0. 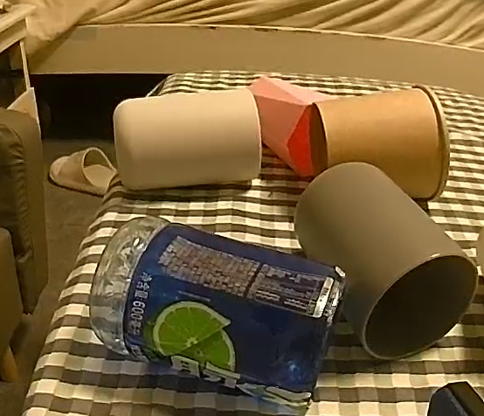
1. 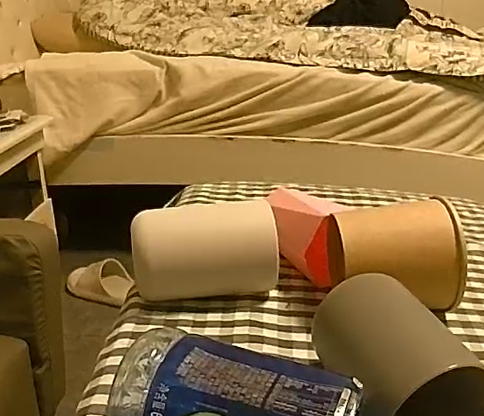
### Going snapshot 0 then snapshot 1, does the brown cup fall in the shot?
Yes

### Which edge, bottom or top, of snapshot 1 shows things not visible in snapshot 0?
Top

